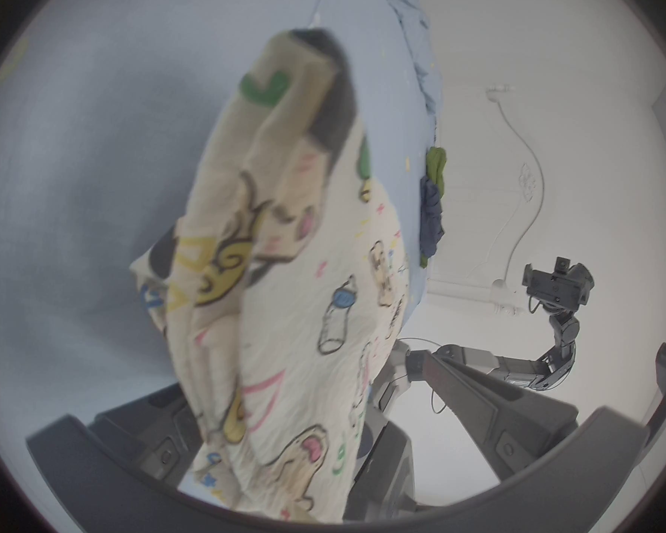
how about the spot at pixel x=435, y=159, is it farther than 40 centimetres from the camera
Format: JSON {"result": true}
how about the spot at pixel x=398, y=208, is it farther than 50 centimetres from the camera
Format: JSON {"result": false}
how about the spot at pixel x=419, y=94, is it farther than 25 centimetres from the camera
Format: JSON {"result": true}
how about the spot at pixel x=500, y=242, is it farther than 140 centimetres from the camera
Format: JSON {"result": false}
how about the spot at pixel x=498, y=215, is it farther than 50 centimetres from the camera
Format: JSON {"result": true}
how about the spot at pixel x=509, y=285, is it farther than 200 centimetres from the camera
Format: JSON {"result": false}
